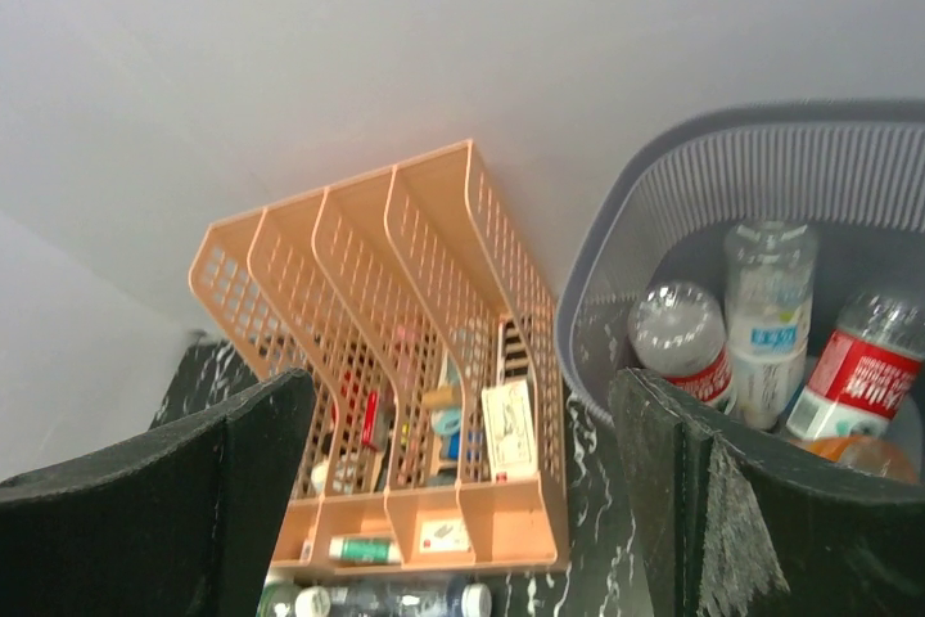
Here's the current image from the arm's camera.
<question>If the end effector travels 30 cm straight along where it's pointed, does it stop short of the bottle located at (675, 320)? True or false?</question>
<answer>false</answer>
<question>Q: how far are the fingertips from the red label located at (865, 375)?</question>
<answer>about 38.5 cm</answer>
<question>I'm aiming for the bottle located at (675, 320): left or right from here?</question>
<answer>right</answer>
